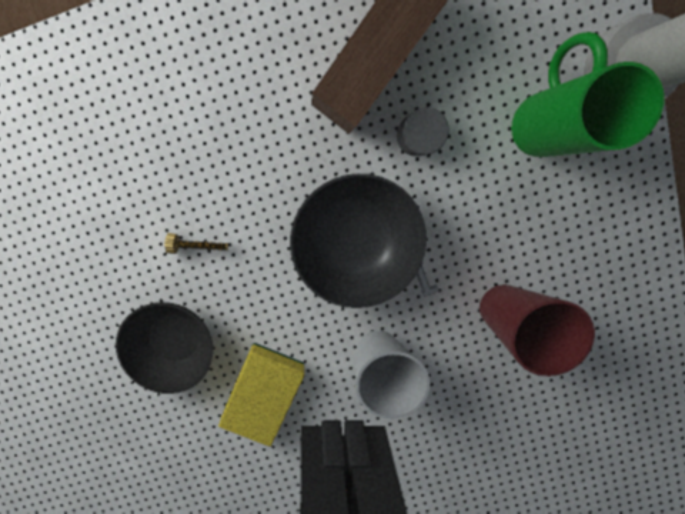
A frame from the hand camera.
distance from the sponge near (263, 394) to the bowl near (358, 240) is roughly 8.4 inches
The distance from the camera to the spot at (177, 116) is 15.5 inches.
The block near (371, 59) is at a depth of 13.7 inches.
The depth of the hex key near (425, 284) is 17.8 inches.
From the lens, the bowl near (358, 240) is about 17.2 inches away.
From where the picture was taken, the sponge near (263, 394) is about 17.2 inches away.
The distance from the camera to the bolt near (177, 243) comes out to 15.9 inches.
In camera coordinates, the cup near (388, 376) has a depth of 18.0 inches.
